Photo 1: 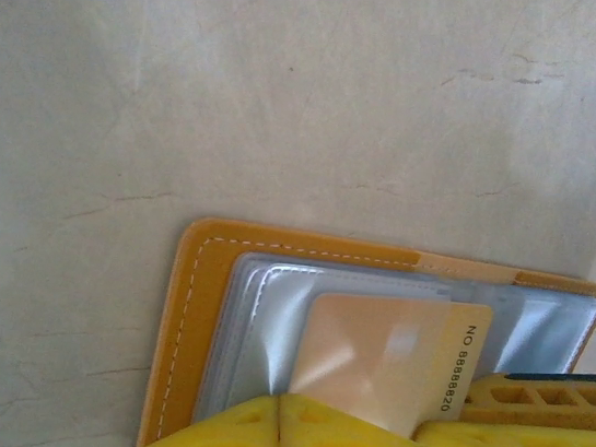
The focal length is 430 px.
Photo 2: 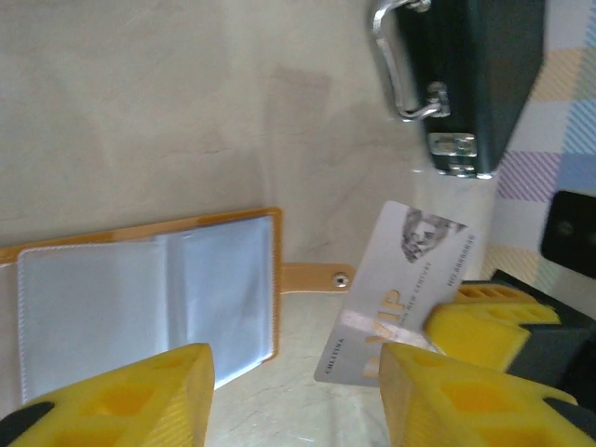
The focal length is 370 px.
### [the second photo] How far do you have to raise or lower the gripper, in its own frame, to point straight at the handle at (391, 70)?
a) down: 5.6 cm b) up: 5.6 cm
b)

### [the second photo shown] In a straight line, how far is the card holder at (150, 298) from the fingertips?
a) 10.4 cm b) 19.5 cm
a)

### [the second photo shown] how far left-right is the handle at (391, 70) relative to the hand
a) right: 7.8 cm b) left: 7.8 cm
a)

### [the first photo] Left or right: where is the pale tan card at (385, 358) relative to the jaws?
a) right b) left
a)

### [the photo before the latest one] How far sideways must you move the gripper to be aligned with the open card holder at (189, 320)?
Left: 1.7 cm

